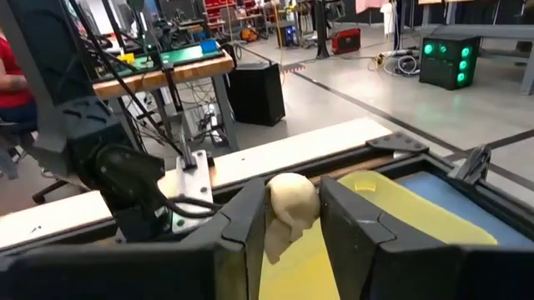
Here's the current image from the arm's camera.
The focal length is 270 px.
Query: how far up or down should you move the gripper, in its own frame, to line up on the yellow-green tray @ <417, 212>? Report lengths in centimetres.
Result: down 7.4cm
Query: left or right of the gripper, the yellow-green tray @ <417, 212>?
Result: right
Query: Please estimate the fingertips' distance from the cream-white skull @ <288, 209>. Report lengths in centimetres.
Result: 1.2cm
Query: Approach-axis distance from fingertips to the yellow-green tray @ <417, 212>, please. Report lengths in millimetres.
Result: 98mm
